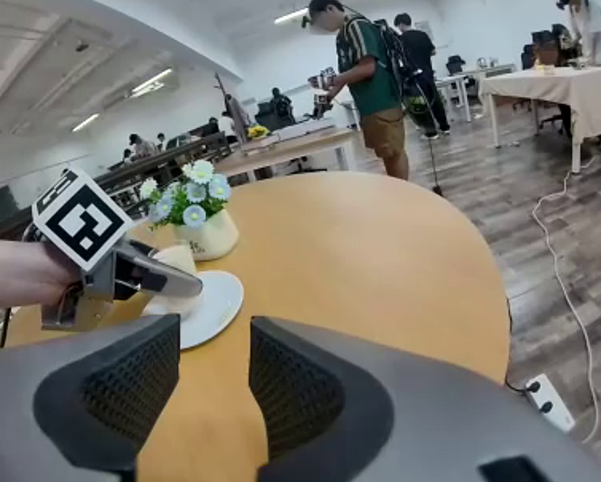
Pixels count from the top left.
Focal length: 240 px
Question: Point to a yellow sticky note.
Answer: No yellow sticky note visible

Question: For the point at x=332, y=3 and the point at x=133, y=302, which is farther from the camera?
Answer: The point at x=332, y=3

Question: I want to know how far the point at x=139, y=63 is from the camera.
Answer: Approx. 356.0 cm

